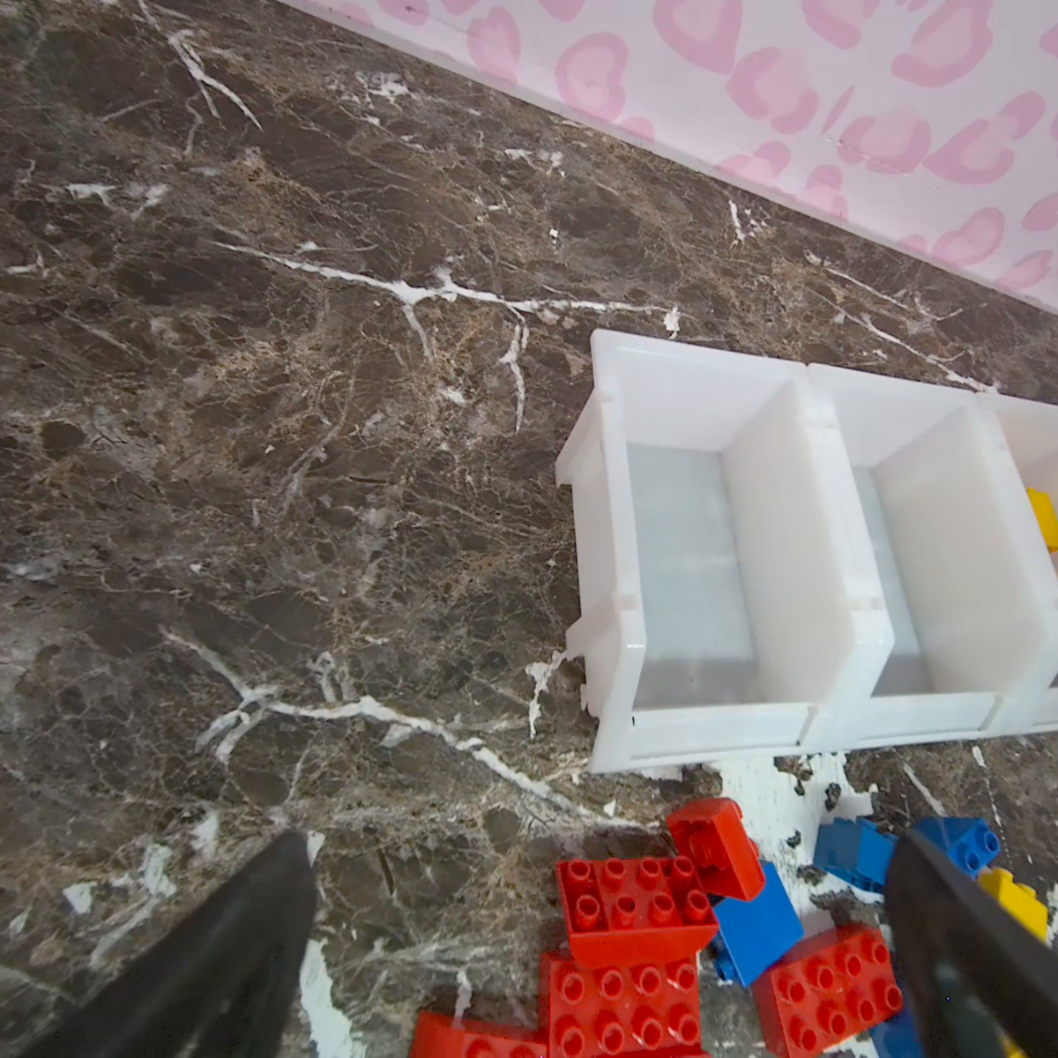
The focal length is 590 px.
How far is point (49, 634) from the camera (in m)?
0.233
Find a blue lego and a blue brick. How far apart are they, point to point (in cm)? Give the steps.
Blue lego: at (759, 923), depth ≈ 26.4 cm
Blue brick: at (959, 835), depth ≈ 29.0 cm
Gap across the image ≈ 10.8 cm
Depth gap = 29.0 - 26.4 = 2.6 cm
Straight-line distance = √(gap across the image² + depth gap²) = √(10.8² + 2.6²) = 11.1 cm
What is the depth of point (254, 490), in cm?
27.7
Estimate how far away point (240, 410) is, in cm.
28.9
